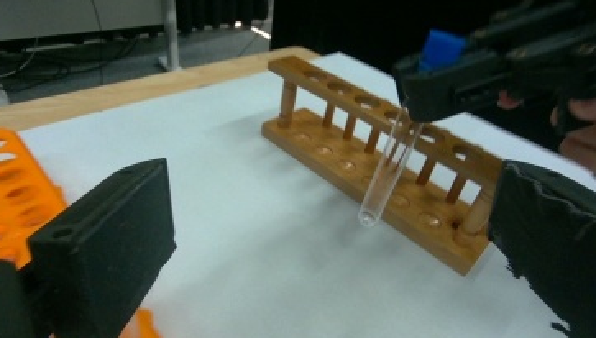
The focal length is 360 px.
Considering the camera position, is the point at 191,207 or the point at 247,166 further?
the point at 247,166

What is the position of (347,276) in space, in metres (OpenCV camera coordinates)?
(0.036, 0.079, 0.264)

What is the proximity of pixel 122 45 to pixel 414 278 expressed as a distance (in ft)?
7.203

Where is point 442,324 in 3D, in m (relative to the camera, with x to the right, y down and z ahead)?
(0.099, 0.106, 0.244)

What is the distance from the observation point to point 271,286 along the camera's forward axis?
0.249 meters

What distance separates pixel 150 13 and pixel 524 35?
1.785 m

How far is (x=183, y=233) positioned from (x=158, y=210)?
20.1 cm

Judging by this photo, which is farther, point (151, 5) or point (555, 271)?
point (151, 5)

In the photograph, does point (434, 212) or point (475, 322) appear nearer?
point (475, 322)

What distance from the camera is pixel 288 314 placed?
0.234m

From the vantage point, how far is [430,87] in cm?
15.6

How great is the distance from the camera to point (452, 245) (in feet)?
0.927

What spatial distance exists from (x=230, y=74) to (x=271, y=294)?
1.273ft

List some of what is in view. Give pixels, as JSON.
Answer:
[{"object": "wooden rack", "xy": [376, 158]}]

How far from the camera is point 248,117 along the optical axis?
417 millimetres

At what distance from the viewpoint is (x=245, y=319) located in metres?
0.228

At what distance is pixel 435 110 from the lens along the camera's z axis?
0.161 metres

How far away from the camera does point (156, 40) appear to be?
2115mm
